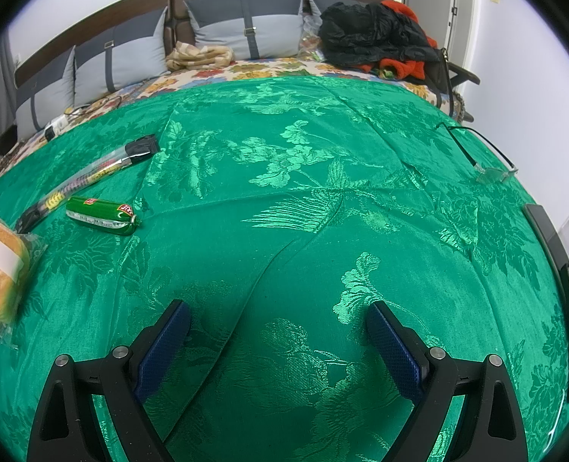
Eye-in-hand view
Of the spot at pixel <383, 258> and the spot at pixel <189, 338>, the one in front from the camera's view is the spot at pixel <189, 338>.
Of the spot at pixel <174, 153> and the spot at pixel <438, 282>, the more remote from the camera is the spot at pixel <174, 153>.
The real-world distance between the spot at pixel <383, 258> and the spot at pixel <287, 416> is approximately 4.1 in.
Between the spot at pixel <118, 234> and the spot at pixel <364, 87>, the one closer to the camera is the spot at pixel <118, 234>.
